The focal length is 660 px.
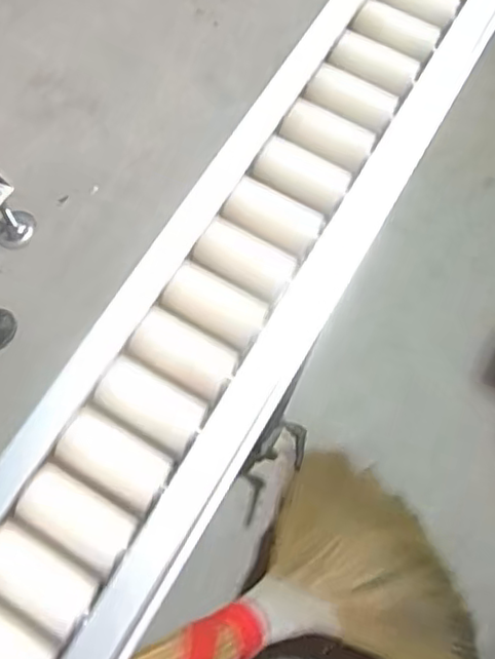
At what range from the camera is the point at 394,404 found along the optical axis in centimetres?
114.7

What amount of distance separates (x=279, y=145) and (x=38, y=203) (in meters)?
1.157

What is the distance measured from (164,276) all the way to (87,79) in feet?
4.309

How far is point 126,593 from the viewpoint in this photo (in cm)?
17.3

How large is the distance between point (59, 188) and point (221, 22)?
0.548 m

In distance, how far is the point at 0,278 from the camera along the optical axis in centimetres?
123.7

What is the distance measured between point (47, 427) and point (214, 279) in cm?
6.4

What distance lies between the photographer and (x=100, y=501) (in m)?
0.181

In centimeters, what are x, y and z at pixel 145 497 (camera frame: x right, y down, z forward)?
(-2.8, 4.5, 18.2)

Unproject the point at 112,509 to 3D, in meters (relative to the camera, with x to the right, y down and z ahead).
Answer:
(-0.037, 0.048, 0.181)

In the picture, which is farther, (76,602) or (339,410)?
(339,410)

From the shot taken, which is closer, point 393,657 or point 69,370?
point 69,370

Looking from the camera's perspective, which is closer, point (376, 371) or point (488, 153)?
point (376, 371)

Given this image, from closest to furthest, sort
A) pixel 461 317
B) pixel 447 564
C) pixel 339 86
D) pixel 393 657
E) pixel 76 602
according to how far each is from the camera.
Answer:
1. pixel 76 602
2. pixel 339 86
3. pixel 393 657
4. pixel 447 564
5. pixel 461 317

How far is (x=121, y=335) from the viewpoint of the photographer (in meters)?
0.191

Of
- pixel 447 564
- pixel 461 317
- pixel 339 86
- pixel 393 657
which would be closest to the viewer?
pixel 339 86

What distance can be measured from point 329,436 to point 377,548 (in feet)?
0.620

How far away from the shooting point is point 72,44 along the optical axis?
141.8 cm

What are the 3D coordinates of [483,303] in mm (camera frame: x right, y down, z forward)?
(430, -51, 1221)

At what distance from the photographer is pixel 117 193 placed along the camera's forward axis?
128.2 cm

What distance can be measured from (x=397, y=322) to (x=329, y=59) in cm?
99.9

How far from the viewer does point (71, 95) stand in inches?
53.31

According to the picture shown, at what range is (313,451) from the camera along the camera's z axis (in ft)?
3.558
